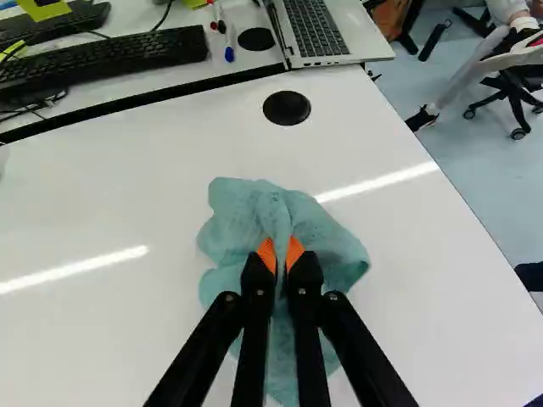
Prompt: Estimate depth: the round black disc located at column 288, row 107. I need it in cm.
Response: ~37.4 centimetres

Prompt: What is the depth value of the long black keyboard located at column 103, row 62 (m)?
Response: ~0.378 metres

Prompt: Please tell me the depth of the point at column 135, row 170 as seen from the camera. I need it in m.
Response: ~0.322 metres

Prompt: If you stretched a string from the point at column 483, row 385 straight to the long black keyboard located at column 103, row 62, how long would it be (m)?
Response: ~0.751 metres

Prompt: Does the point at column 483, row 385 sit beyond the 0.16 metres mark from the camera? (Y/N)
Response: Y

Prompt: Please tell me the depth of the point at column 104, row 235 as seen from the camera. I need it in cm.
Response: ~27.8 centimetres

